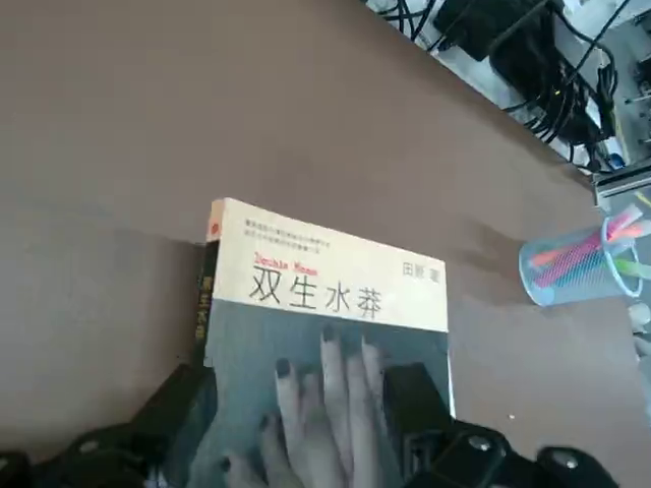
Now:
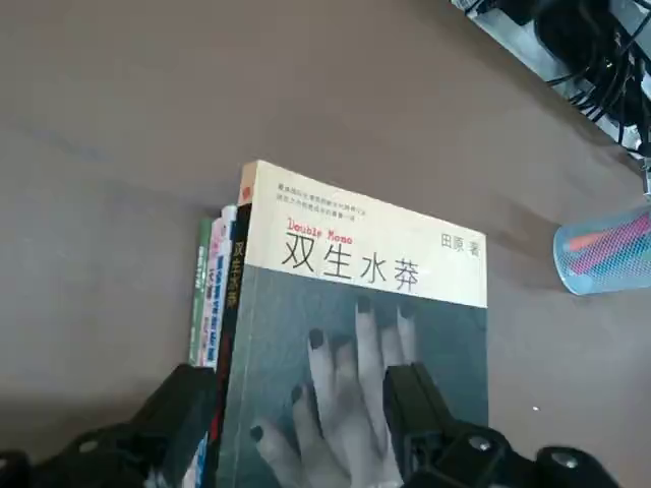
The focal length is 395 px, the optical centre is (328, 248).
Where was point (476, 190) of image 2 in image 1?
[447, 216]
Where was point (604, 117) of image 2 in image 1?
[556, 139]
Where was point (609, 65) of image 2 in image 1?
[557, 93]
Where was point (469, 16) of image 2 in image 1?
[431, 54]
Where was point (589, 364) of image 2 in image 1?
[557, 370]
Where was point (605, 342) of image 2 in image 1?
[570, 347]
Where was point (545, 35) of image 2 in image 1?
[500, 67]
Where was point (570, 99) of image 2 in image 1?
[524, 124]
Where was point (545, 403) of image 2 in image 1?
[520, 410]
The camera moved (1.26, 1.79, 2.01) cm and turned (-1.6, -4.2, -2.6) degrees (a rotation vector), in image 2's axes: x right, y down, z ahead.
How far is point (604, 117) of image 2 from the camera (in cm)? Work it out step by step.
Same point in image 1: (556, 139)
Lens distortion: small
With the camera's turn undone = (556, 139) rotated by (1.6, 4.2, 2.6) degrees = (604, 133)
Disparity in y = 133 − 117 = 16 px
Pixels from centre = 133 − 248 = -115 px
Depth = (focal length × move down − pixels from centre × move ahead) ÷ disparity = (395 × 1.79 − (-115) × 2.01) ÷ 16 = (707.05 − (-231.15)) ÷ 16 = 938.2 ÷ 16 = 58.6 cm
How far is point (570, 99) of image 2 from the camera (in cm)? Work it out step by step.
Same point in image 1: (524, 124)
Lens distortion: small
With the camera's turn undone = (524, 124) rotated by (1.6, 4.2, 2.6) degrees = (570, 117)
Disparity in y = 117 − 99 = 18 px
Pixels from centre = 117 − 248 = -131 px
Depth = (focal length × move down − pixels from centre × move ahead) ÷ disparity = (395 × 1.79 − (-131) × 2.01) ÷ 18 = (707.05 − (-263.31)) ÷ 18 = 970.36 ÷ 18 = 53.9 cm
